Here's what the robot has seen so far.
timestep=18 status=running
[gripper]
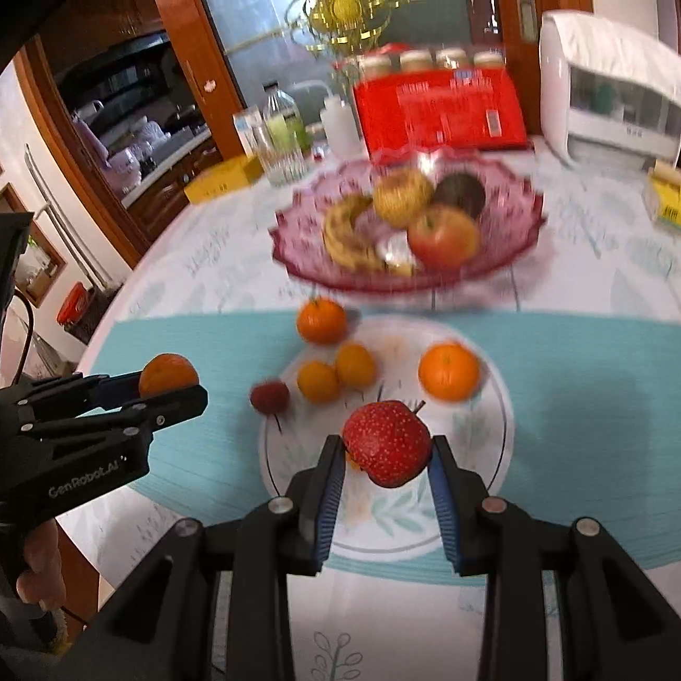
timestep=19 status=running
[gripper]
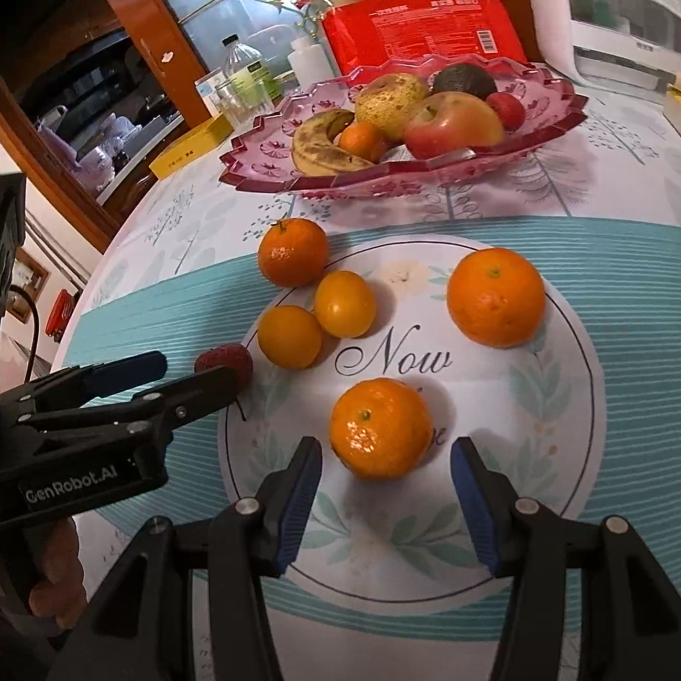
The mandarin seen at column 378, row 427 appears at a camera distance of 11.0 cm.
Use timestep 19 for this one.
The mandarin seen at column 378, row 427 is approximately 4.0 cm in width.
